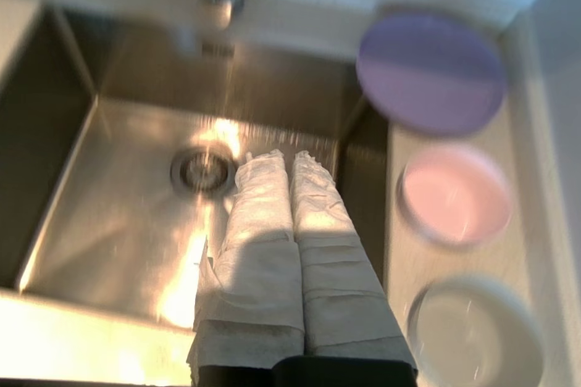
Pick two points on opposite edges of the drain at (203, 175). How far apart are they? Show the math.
Real span ≈ 9.2 cm
Edges: (203, 147), (203, 195)
Span in the image = 195 − 147 = 48 px
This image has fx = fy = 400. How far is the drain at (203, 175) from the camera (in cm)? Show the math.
Depth = focal length × real span / span in the image = 400 × 9.2 / 48 = 76.7 cm
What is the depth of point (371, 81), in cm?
50.4
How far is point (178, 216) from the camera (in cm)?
68.4
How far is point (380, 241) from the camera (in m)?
0.48
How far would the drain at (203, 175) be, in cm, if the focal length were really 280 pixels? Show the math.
Depth = focal length × real span / span in the image = 280 × 9.2 / 48 = 53.7 cm
